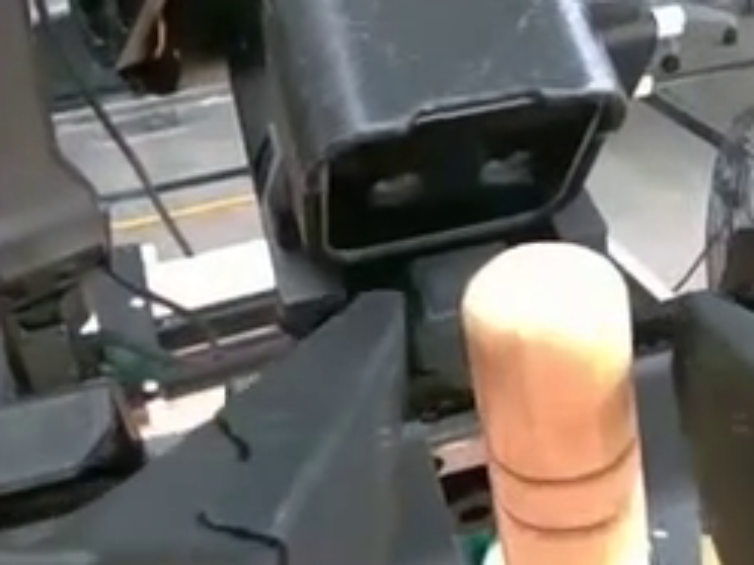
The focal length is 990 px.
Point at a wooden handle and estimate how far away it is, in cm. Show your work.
Pixel: (548, 323)
Edges: (491, 482), (640, 469)
Span in pixels = sqrt((640 - 491)**2 + (482 - 469)**2) = 150 px
True span ~ 1.5 cm
Distance from the camera = focal length * true span / span in pixels = 990 * 1.5 / 150 = 9.9 cm
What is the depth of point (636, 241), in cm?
245.8
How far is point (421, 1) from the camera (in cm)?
14.2
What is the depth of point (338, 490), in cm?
7.0
